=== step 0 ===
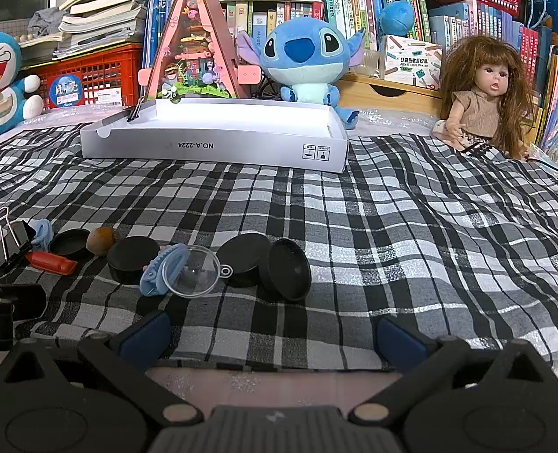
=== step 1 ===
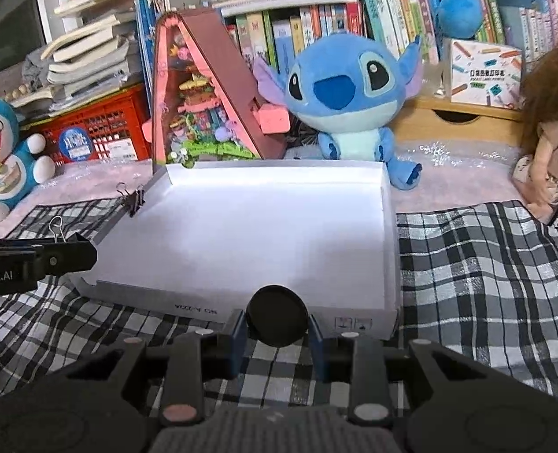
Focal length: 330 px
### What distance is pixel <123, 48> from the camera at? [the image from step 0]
52.1 cm, roughly.

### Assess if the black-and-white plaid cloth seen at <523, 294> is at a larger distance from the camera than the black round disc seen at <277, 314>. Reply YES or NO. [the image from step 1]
YES.

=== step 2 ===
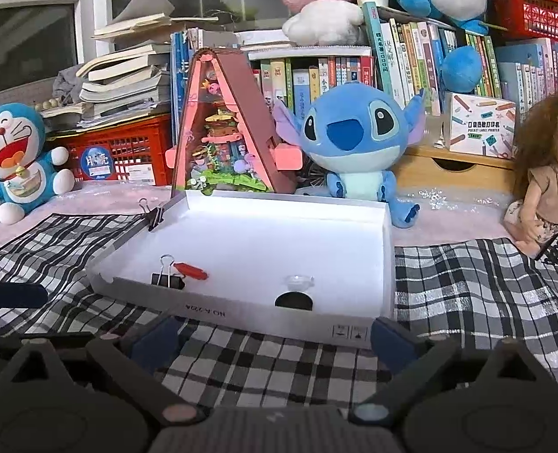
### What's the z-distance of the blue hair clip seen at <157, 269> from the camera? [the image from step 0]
16.2 cm.

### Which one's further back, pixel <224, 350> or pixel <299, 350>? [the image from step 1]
Probably pixel <299, 350>.

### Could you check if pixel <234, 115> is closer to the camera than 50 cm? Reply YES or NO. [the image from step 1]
YES.

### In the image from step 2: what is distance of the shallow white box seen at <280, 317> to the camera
The depth is 24.6 cm.

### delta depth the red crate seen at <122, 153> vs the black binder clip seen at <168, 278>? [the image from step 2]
My estimate is 27.6 cm.

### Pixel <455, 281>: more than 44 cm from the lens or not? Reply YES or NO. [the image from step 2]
NO.

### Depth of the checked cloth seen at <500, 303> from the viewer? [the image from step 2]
The checked cloth seen at <500, 303> sits about 26.1 cm away.

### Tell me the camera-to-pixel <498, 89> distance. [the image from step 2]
Roughly 44.1 cm.

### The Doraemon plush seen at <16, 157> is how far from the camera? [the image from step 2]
It's about 48.5 cm away.

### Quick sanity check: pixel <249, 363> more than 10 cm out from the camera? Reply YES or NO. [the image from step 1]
YES.

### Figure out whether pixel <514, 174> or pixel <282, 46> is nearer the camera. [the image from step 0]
Pixel <514, 174>.

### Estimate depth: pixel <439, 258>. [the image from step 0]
20.2 cm or so.

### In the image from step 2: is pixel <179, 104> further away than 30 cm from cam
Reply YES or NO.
YES.

